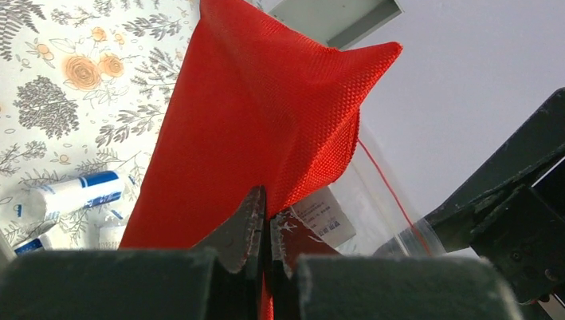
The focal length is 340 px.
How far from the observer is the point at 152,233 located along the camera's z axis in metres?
0.174

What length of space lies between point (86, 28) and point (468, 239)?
0.428 metres

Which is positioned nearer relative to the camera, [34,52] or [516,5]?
[34,52]

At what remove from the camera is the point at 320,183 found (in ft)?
0.395

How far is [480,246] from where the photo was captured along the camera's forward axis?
202 millimetres

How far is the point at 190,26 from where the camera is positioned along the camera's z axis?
53.2 cm

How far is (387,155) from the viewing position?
82.6 centimetres

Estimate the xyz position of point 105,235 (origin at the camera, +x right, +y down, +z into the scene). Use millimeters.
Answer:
(-180, 77, 342)

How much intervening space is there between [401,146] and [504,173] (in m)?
0.661

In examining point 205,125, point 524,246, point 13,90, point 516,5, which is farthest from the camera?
point 516,5

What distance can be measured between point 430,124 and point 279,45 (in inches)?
27.61

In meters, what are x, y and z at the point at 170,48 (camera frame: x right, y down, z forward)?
(-0.164, -0.163, 0.490)

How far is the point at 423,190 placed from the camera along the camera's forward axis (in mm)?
824

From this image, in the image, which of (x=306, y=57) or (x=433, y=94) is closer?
(x=306, y=57)

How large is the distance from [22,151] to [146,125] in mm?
145

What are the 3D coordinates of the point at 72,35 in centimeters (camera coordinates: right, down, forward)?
(-23.4, -13.8, 36.7)

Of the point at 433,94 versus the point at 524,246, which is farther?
the point at 433,94

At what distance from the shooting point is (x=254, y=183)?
14.1cm

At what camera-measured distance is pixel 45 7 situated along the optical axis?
1.136 ft

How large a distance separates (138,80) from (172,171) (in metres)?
0.312

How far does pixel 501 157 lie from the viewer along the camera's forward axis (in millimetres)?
171

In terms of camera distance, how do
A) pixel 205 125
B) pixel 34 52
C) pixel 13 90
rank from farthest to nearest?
pixel 34 52 → pixel 13 90 → pixel 205 125

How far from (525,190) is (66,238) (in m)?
0.368
